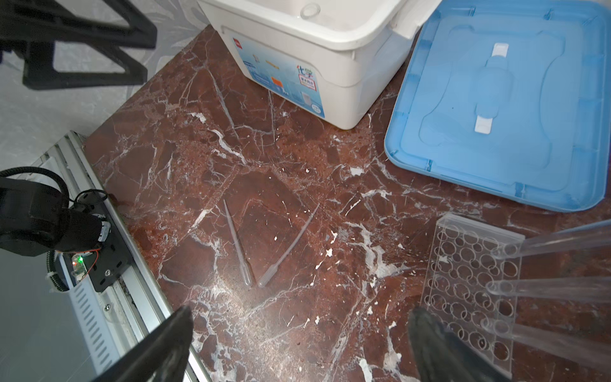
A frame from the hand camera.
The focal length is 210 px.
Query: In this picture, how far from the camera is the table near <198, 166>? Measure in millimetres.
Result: That's 411 mm.
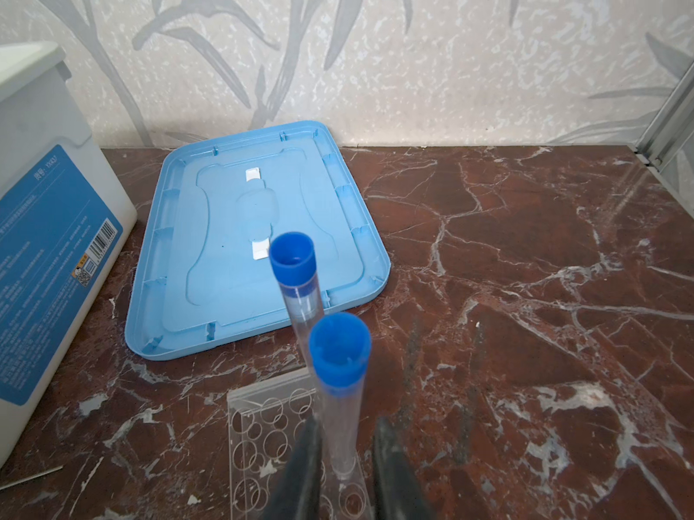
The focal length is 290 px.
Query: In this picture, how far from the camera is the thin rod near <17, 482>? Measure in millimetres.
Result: That's 200 mm.
